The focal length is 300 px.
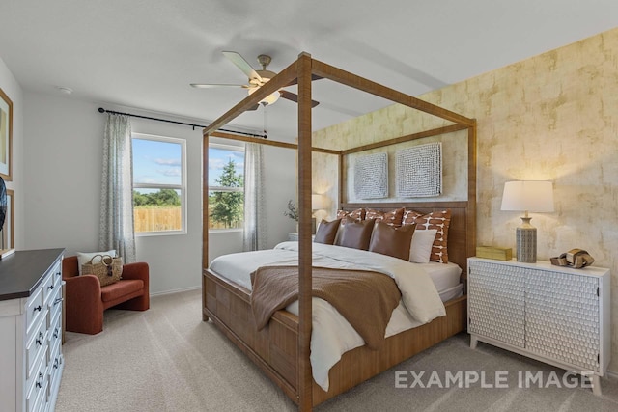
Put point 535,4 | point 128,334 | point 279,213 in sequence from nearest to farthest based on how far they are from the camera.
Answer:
point 535,4
point 128,334
point 279,213

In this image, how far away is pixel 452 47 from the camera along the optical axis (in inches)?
100.0

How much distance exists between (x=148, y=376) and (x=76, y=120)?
329cm

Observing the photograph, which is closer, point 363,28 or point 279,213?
point 363,28

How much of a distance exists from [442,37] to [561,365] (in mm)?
2696

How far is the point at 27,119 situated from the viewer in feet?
11.4

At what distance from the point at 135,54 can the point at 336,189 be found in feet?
10.6

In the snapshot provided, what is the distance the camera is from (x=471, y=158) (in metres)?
3.07

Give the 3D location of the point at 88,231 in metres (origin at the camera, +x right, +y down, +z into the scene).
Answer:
(-2.84, 0.32, 3.84)

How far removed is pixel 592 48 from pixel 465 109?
104 cm

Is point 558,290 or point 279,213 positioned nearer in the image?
point 558,290

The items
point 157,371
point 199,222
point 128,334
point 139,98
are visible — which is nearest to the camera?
point 157,371

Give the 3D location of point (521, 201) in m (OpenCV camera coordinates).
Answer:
(1.75, -0.04, 2.45)

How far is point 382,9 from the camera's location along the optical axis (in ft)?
6.65

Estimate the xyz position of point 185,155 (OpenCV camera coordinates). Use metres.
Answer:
(-1.90, -0.78, 4.61)

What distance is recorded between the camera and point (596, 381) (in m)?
2.07

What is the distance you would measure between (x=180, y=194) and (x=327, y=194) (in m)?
2.38

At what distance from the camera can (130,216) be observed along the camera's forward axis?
404 centimetres

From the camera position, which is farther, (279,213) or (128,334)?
(279,213)

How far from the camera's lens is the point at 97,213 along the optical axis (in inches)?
154

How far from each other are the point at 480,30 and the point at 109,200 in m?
4.41

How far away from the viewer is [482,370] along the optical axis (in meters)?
2.39

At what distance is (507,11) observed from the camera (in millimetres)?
2061
